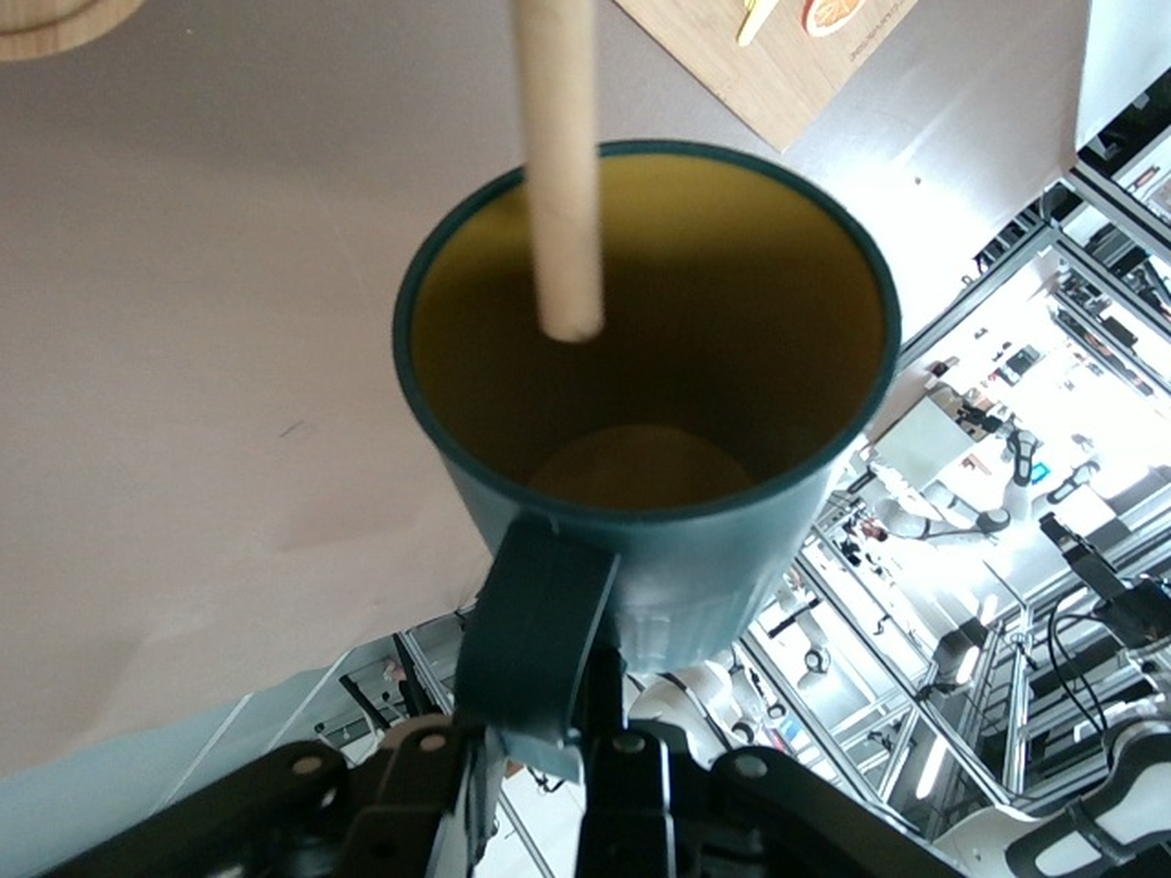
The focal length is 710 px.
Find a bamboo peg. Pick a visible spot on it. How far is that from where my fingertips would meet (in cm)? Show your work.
Where the fingertips would meet: at (546, 715), depth ~ 16.4 cm
Bamboo peg: at (557, 165), depth ~ 10.3 cm
Forward = object depth - fingertip depth = 10.3 - 16.4 = -6.1 cm
Right of the fingertips ~ 0.5 cm
Down from the fingertips ~ -10.3 cm
Total distance = sqrt(forward**2 + right**2 + down**2) = sqrt((-6.1)**2 + 0.5**2 + (-10.3)**2) = 12.0 cm
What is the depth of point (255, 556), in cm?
64.4
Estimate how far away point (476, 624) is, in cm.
10.9
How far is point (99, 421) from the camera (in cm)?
40.9
